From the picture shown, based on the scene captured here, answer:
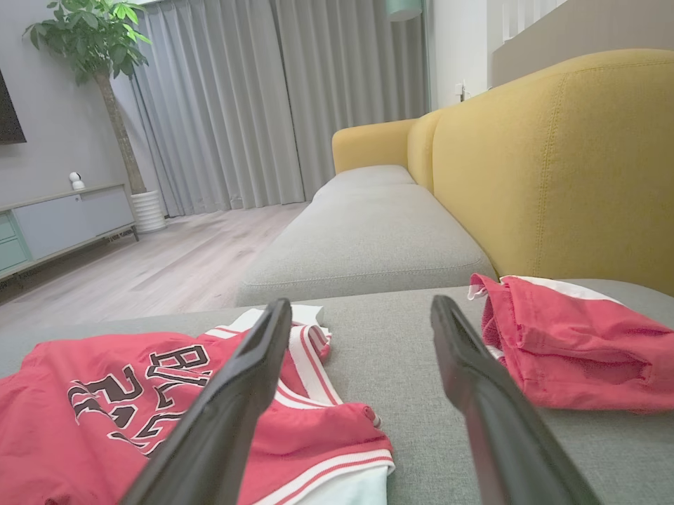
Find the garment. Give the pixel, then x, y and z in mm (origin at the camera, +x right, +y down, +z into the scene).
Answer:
(82, 414), at (-211, 134, 281)

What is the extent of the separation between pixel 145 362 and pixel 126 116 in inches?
157.89

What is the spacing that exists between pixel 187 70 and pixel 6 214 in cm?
235.1

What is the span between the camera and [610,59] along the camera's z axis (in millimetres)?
510

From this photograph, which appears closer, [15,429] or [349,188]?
[15,429]

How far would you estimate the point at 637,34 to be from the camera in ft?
2.30

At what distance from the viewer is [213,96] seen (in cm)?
373.0

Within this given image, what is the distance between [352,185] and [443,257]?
121.3cm

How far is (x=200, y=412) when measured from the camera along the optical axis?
0.228ft

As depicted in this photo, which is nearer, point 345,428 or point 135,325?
point 345,428

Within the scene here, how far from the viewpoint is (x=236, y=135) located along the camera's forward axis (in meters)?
3.84

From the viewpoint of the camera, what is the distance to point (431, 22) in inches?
119.96

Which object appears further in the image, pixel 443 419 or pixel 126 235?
pixel 126 235

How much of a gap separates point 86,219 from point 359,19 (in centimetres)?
294.2

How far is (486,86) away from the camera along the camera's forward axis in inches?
67.57

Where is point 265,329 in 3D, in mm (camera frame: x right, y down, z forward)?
(-20, 21, 96)

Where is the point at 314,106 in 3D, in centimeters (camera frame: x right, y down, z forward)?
(-22.1, -149.8, 368.9)

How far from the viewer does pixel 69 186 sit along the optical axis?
2.87m
